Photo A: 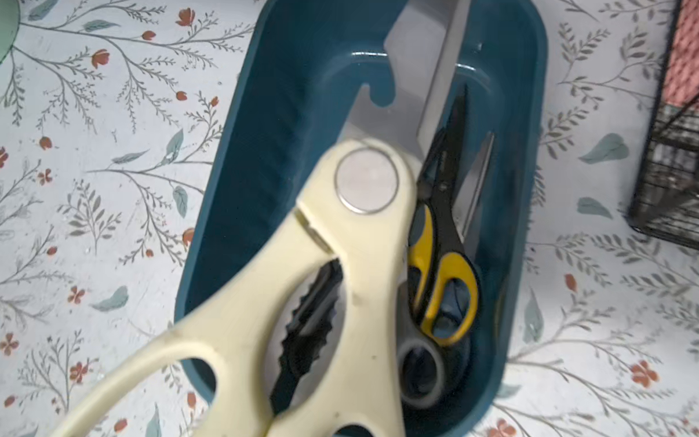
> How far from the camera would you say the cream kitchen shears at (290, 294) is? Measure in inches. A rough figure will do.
4
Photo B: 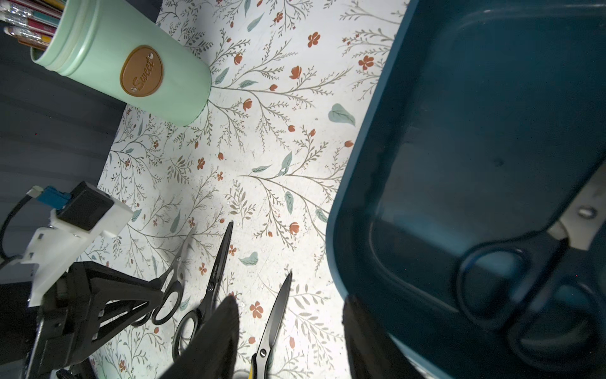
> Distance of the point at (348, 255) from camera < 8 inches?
yes
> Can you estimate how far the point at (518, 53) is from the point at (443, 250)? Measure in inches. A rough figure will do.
6
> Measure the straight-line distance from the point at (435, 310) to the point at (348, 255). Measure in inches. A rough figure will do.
3
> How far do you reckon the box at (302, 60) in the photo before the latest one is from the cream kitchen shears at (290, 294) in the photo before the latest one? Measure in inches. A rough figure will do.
9
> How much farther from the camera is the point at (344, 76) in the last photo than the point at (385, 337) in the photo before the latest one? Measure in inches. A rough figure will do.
5
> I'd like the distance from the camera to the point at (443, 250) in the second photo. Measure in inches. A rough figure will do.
6
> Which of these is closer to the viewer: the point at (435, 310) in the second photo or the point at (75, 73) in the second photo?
point at (435, 310) in the second photo
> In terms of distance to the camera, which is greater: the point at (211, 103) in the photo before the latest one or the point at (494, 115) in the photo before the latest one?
point at (211, 103) in the photo before the latest one
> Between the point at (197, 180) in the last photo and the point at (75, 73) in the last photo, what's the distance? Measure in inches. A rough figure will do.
6
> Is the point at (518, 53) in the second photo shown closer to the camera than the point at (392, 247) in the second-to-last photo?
no
